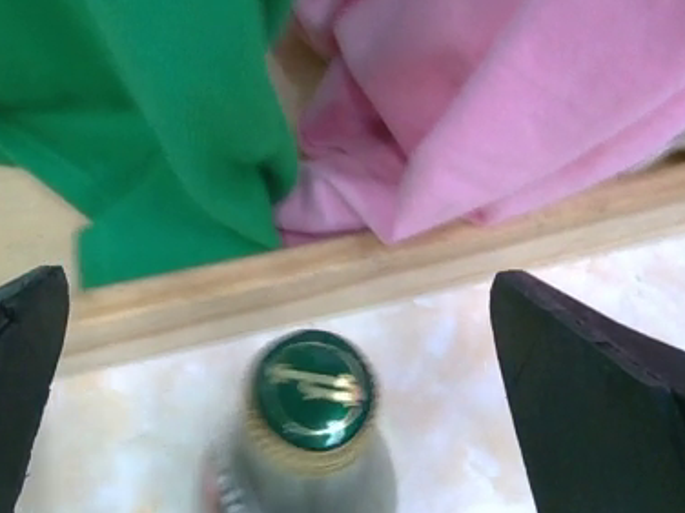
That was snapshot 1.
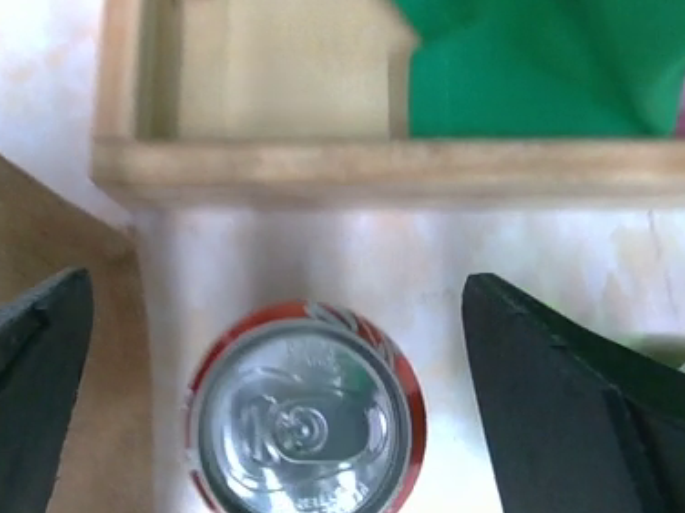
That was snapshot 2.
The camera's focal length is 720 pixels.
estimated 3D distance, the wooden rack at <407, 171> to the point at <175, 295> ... 11.1 centimeters.
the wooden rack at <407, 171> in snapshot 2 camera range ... 25.3 centimeters.
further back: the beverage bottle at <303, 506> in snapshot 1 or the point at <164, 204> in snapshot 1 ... The point at <164, 204> in snapshot 1.
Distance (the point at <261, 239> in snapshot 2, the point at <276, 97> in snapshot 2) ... 6.2 centimeters.
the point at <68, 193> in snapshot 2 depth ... 30.0 centimeters.
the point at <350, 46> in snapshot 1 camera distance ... 32.6 centimeters.
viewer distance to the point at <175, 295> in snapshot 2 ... 29.5 centimeters.
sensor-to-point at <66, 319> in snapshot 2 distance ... 13.2 centimeters.
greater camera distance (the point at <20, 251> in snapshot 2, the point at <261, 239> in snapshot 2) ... The point at <261, 239> in snapshot 2.
